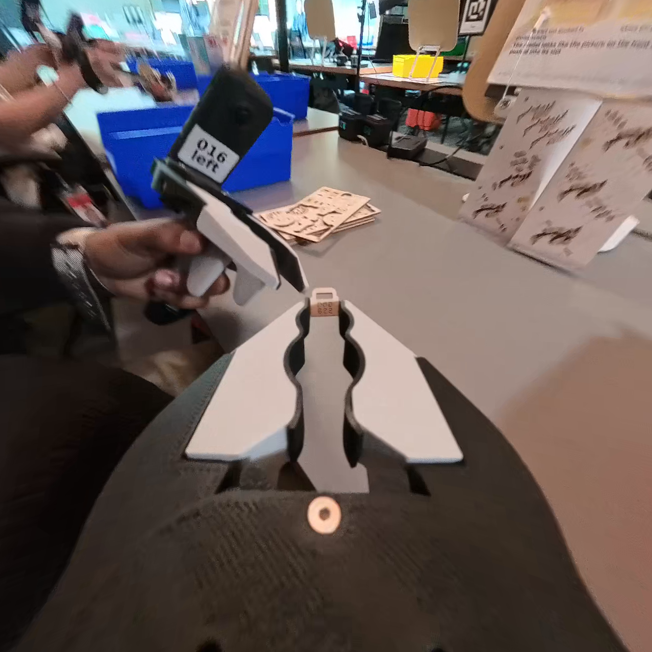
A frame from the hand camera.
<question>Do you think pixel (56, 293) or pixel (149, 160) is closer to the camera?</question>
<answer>pixel (56, 293)</answer>
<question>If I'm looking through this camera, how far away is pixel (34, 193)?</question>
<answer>approximately 756 mm</answer>
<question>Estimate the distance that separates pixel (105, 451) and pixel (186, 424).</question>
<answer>approximately 141 mm</answer>
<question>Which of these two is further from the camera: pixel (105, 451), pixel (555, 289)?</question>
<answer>pixel (555, 289)</answer>
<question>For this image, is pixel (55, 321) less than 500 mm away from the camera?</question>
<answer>no</answer>
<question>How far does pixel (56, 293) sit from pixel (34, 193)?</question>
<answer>approximately 844 mm</answer>
